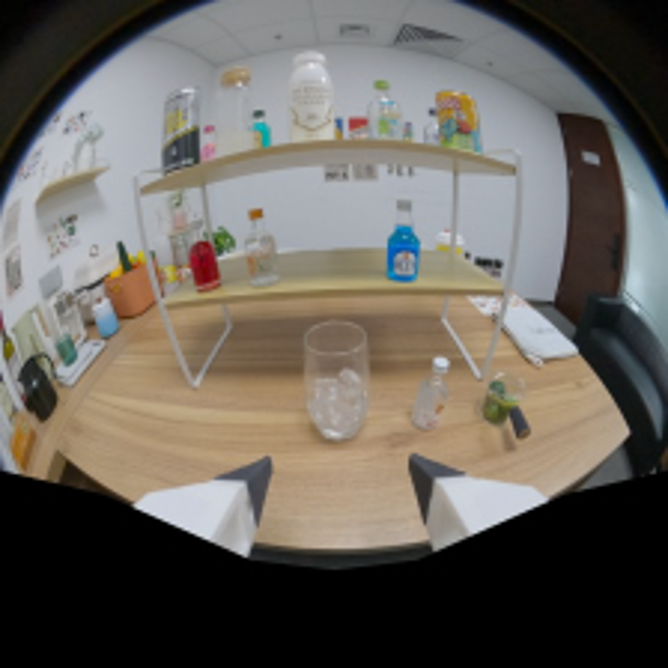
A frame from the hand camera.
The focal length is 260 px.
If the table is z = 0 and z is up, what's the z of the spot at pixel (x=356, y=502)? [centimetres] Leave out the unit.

0.0

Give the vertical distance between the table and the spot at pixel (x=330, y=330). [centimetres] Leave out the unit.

12.9

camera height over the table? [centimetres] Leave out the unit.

27.2

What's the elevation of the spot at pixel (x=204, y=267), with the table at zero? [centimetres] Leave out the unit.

19.3

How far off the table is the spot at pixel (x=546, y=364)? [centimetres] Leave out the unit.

0.0

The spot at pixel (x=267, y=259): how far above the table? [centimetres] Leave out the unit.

19.4

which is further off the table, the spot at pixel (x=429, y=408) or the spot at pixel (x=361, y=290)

spot at pixel (x=361, y=290)

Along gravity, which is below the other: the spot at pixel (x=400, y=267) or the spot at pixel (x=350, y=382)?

spot at pixel (x=350, y=382)

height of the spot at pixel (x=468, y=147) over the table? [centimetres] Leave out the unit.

33.8

